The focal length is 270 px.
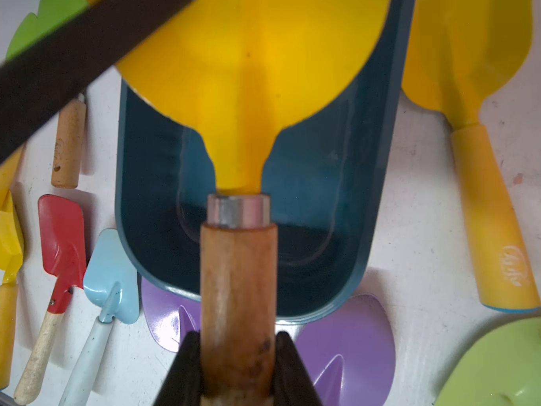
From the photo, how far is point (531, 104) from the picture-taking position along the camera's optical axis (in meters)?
0.18

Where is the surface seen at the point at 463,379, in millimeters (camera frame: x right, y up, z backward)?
(130, -112, -199)

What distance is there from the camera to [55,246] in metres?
0.26

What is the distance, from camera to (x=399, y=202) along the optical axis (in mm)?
201

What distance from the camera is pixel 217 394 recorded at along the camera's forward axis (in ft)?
0.21

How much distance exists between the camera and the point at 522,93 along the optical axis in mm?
183

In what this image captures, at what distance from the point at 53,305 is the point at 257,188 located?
0.31 metres

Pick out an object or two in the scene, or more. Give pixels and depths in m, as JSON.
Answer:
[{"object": "loose yellow-handled trowel", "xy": [491, 214], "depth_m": 0.171}]

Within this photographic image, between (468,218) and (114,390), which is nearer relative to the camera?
(468,218)

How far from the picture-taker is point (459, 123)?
0.18 m

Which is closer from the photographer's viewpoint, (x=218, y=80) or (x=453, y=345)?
(x=218, y=80)

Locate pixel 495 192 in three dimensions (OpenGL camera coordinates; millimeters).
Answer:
(132, 6, -172)

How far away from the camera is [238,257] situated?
65 millimetres

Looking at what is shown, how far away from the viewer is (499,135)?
0.19 meters

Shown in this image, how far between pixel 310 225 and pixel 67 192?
256 mm

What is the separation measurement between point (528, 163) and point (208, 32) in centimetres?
21.4

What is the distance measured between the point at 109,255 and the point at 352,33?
10.58 inches

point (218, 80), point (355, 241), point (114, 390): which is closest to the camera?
point (218, 80)
